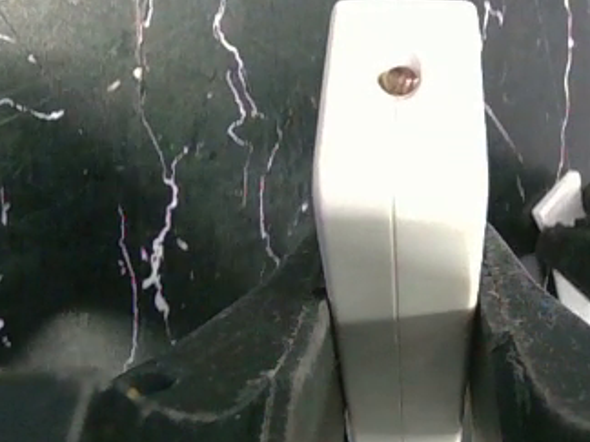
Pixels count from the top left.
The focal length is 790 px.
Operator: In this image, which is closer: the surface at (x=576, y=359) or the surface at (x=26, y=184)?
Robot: The surface at (x=576, y=359).
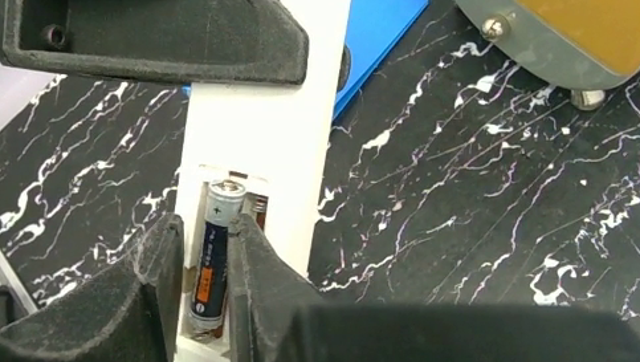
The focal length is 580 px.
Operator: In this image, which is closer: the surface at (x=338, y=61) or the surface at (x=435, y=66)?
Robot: The surface at (x=338, y=61).
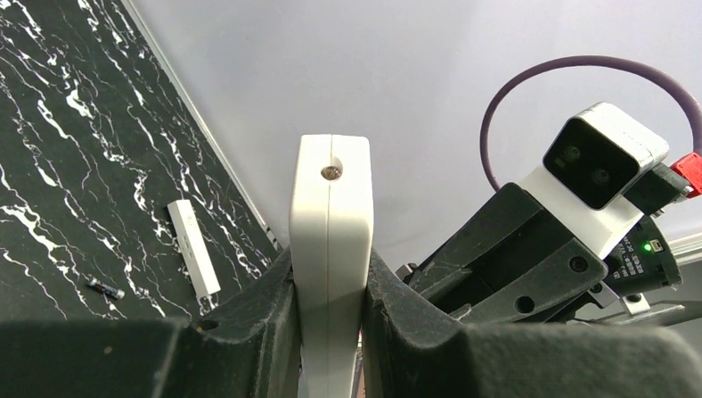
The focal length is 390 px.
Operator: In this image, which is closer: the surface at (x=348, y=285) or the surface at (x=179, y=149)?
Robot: The surface at (x=348, y=285).
